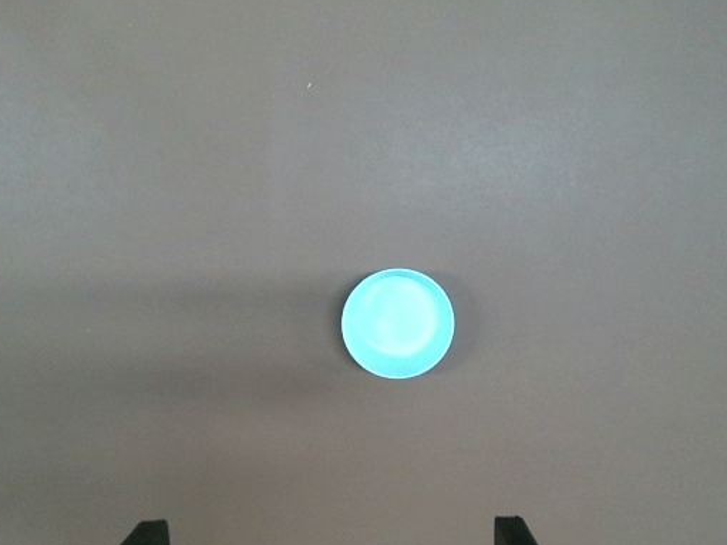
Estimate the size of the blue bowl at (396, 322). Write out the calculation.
Physical size: about 12.6 cm
Edges: (340, 324), (455, 324)
Apparent size = 455 - 340 = 115 px
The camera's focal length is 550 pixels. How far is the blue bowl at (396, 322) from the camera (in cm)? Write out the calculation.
Depth = focal length * physical size / apparent size = 550 * 12.6 / 115 = 60.3 cm
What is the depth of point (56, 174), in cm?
61.1
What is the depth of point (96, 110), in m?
0.596
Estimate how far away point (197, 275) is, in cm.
62.8
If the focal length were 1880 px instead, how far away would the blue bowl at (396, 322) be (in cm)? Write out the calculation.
Depth = focal length * physical size / apparent size = 1880 * 12.6 / 115 = 206.0 cm
